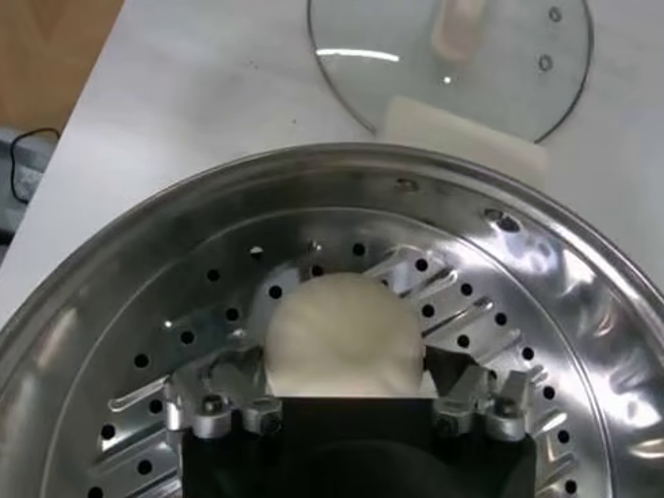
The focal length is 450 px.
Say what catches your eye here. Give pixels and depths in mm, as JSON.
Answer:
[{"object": "bun", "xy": [338, 338], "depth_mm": 231}]

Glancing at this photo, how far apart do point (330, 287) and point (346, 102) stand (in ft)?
0.79

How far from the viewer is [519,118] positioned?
1.421 ft

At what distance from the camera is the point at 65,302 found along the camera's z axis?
0.528ft

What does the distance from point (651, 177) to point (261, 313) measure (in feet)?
1.36

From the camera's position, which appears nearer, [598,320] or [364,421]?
[364,421]

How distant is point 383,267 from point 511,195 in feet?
0.25

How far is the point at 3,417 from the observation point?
0.521 feet

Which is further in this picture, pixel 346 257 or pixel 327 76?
pixel 327 76

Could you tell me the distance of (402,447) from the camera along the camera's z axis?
0.14 metres

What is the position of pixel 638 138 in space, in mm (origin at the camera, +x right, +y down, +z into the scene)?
(302, -108, 445)

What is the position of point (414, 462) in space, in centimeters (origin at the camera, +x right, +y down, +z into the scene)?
(2.4, 6.3, 13.2)

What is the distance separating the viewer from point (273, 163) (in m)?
0.17

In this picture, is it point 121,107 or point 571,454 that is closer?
point 571,454

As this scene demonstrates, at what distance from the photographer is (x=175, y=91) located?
407mm

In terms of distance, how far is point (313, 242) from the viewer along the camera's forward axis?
0.23 metres

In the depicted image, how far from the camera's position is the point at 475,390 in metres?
0.17

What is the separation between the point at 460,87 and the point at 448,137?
0.26 metres
